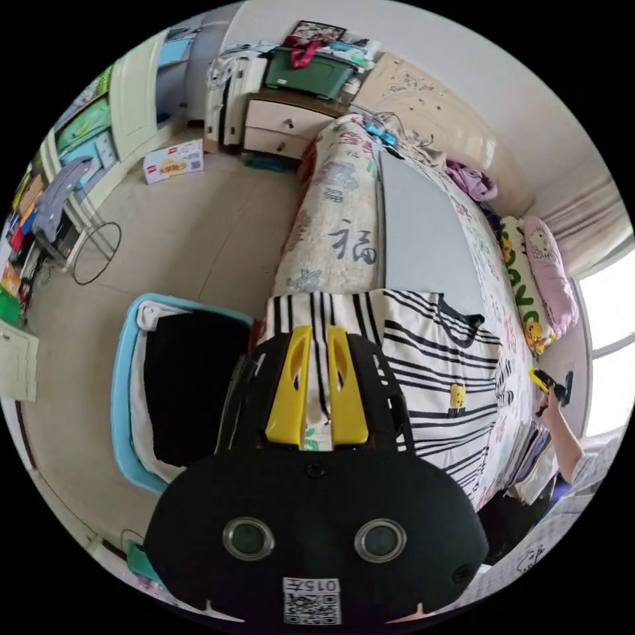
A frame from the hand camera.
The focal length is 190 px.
Tell me the distance between the camera and the point at (x=289, y=260).
A: 63.0 cm
B: 33.1 cm
-> B
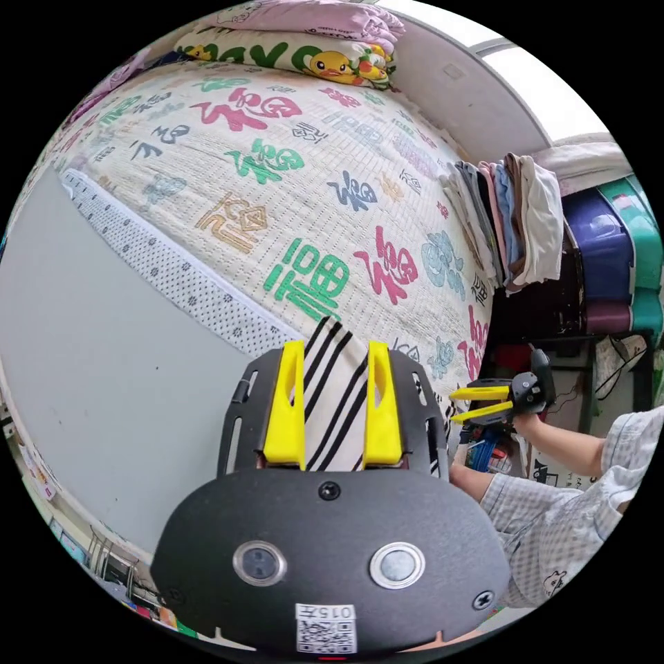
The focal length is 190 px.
Tell me the distance between the camera and the point at (x=465, y=252).
A: 40.0 cm
B: 19.7 cm
-> A
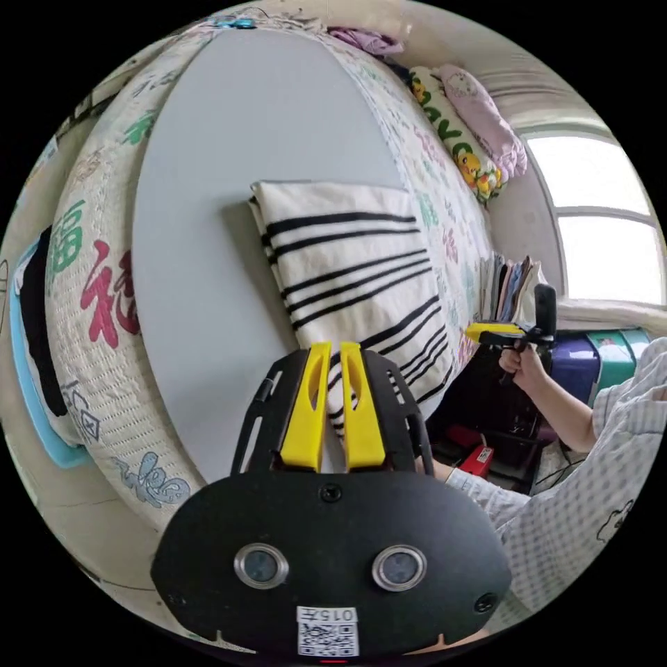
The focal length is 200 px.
Tell me the distance between the camera and the point at (x=480, y=417).
A: 52.7 cm
B: 96.2 cm
-> B
